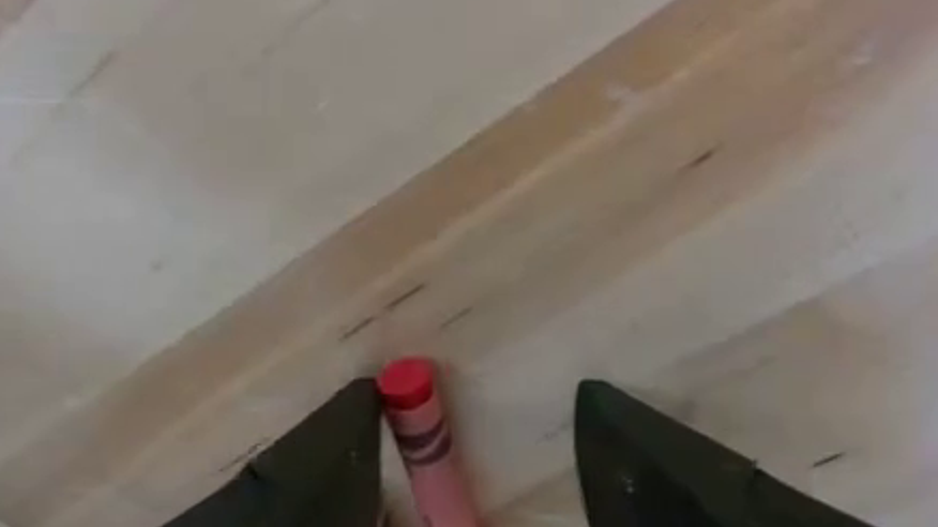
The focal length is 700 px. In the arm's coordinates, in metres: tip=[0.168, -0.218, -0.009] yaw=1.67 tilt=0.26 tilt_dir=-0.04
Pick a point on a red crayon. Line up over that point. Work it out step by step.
Red crayon: pixel (440, 508)
Going straight down, the gripper lands at: (481, 410)
Error right in the picture ≈ -0.006 m
Error up in the picture ≈ -0.013 m
Picture right, in the arm's axes = (cos(yaw), sin(yaw)) = (cos(1.67), sin(1.67)) = (-0.099, 0.995)
Picture up, in the arm's axes = (-sin(yaw), cos(yaw)) = (-0.995, -0.099)
Move = error right × picture right + error up × picture up = -0.006 × (-0.099, 0.995) + (-0.013) × (-0.995, -0.099) = (0.014, -0.005) m
Target = tip + move = (0.168, -0.218) + (0.014, -0.005) = (0.182, -0.223) m
Length of the move = √(0.014² + (-0.005)²) = 0.015 m
Lined up before the move (within 0.02 m)? 0.015 < 0.02, so yes
